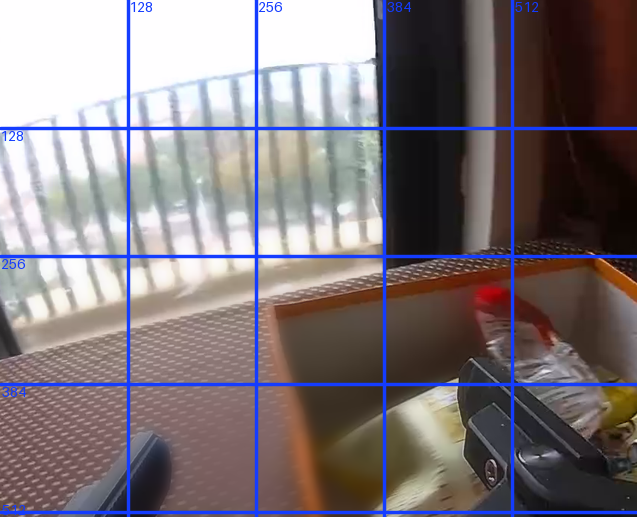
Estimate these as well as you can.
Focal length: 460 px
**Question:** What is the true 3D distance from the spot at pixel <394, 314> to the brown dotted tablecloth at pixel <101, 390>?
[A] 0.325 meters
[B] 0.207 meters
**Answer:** A

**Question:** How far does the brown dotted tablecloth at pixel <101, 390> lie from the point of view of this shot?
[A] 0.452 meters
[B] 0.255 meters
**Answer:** A

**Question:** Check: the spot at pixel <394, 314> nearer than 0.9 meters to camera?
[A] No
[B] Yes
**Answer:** B

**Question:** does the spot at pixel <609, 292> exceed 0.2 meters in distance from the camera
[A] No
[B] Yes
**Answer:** B

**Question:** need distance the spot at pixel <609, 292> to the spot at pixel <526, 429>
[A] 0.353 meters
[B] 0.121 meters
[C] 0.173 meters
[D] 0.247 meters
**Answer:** A

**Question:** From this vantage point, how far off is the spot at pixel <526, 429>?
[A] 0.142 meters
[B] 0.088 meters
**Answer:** B

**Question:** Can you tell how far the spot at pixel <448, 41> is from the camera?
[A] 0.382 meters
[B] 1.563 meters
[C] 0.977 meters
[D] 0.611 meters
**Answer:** D

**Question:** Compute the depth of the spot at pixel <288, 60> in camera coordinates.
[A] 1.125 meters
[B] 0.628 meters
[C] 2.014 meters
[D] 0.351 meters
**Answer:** B

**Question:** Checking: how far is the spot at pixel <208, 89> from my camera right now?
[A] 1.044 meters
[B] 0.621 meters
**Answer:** B

